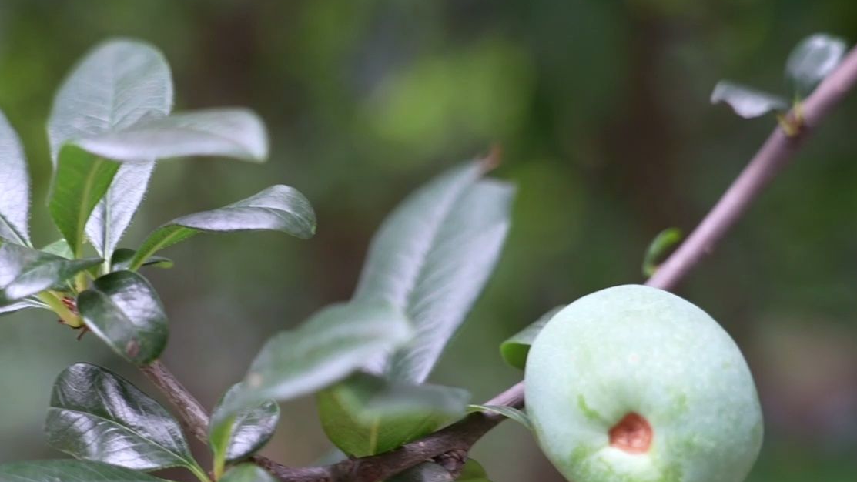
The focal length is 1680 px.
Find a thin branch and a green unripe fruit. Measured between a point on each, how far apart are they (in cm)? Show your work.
Thin branch: at (180, 403), depth ≈ 27.9 cm
Green unripe fruit: at (644, 406), depth ≈ 25.4 cm
Offset across the image ≈ 7.1 cm
Depth offset = 27.9 − 25.4 = 2.5 cm
Total distance = √(offset across the image² + depth offset²) = √(7.1² + 2.5²) = 7.5 cm
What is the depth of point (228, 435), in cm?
26.9
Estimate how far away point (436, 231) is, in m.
0.336
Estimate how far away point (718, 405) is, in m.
0.253
